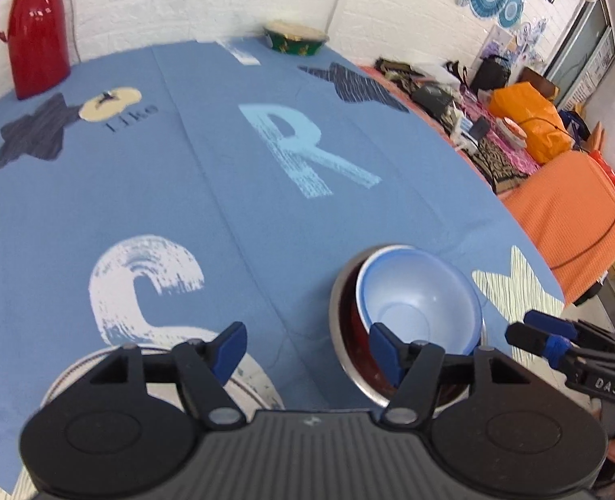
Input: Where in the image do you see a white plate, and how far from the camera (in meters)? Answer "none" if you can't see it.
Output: x=249, y=380, 0.203 m
